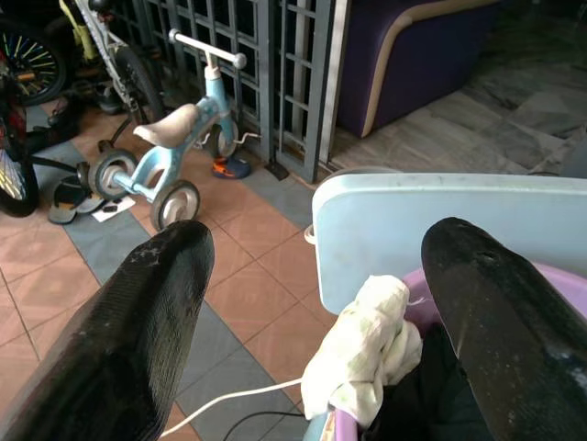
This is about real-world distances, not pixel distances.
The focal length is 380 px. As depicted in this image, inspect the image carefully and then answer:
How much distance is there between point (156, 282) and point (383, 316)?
274mm

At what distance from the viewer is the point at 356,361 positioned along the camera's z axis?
284 millimetres

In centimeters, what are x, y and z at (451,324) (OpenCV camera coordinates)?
(3.7, 2.5, 8.7)

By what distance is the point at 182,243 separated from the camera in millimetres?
81

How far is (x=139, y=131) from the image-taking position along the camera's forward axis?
42.42 inches

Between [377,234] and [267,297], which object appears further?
[267,297]

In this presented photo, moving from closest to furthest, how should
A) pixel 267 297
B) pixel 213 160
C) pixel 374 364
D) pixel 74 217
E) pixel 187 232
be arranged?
pixel 187 232 → pixel 374 364 → pixel 267 297 → pixel 74 217 → pixel 213 160

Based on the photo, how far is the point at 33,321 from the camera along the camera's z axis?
0.944 meters

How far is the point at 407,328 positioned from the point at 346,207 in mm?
129

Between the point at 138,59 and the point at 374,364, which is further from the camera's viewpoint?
the point at 138,59

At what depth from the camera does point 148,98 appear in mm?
1240

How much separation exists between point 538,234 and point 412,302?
16.5 centimetres

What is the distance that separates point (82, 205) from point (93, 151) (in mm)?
310

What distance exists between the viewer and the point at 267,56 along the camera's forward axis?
1.142 meters

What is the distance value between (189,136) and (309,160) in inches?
15.84

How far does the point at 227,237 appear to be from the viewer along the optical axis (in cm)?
114.3

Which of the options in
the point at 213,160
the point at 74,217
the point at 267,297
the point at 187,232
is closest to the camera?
the point at 187,232

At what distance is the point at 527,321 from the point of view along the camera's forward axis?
6.1cm

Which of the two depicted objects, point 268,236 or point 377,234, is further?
point 268,236

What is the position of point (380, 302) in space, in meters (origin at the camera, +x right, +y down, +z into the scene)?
(0.072, 0.071, 0.320)

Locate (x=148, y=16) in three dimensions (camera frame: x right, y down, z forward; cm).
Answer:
(-62.5, -85.5, 155.0)

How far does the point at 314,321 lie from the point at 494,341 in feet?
3.072

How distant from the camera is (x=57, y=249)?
3.580ft
